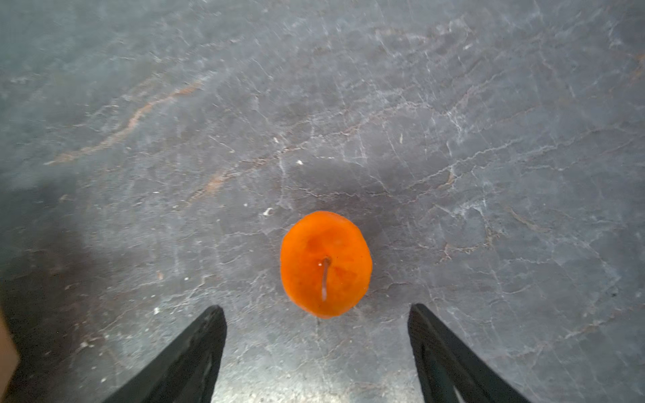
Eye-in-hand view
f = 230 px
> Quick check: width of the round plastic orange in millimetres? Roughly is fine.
56 millimetres.
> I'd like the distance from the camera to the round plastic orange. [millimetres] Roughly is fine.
135 millimetres.
